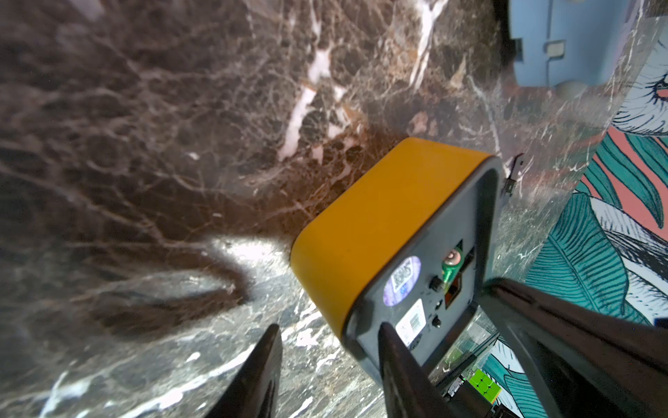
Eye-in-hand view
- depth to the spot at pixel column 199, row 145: 0.07 m
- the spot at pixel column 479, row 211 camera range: 0.12 m
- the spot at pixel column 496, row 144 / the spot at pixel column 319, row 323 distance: 0.19 m
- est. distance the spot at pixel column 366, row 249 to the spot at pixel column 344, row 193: 0.03 m
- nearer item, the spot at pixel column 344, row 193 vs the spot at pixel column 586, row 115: the spot at pixel column 344, row 193
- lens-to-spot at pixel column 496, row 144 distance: 0.19 m
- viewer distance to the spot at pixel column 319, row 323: 0.14 m
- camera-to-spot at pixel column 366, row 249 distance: 0.08 m
